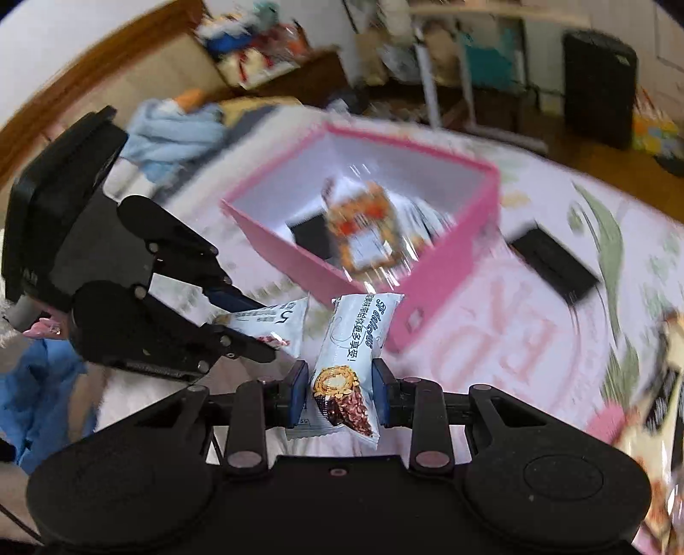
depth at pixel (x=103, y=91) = 75.1 centimeters
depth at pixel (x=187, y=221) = 63.7 centimeters
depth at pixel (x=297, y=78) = 101.3 centimeters
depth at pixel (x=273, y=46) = 103.3 centimeters
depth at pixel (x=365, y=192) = 40.6 centimeters
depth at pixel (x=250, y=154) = 74.1 centimeters
